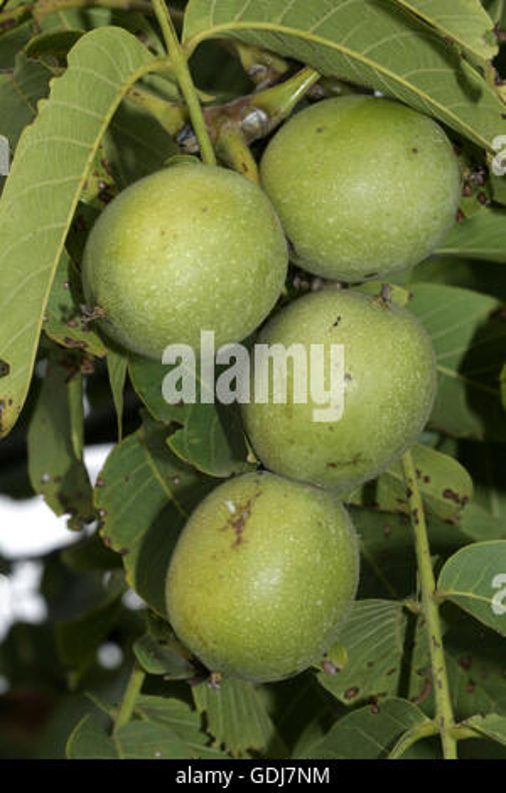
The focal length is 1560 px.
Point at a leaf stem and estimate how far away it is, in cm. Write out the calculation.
Pixel: (430, 611)
Opposite edges: (407, 453), (451, 756)
Size in pixels = sqrt((451 - 407)**2 + (756 - 453)**2) = 306 px
Actual size ~ 7.5 cm
Distance = focal length * actual size / size in pixels = 1560 * 7.5 / 306 = 38.2 cm
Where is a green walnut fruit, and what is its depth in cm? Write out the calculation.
Pixel: (262, 577)
Opposite edges: (221, 672), (304, 485)
Size in pixels = sqrt((304 - 221)**2 + (672 - 485)**2) = 205 px
Actual size ~ 4.7 cm
Distance = focal length * actual size / size in pixels = 1560 * 4.7 / 205 = 35.8 cm
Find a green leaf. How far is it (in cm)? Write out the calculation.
Pixel: (145, 507)
Opposite edges: (145, 419), (147, 601)
Size in pixels = sqrt((147 - 145)**2 + (601 - 419)**2) = 182 px
Actual size ~ 4.9 cm
Distance = focal length * actual size / size in pixels = 1560 * 4.9 / 182 = 42.0 cm
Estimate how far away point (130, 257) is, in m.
0.340
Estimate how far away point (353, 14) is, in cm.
35.6
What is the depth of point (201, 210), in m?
0.339
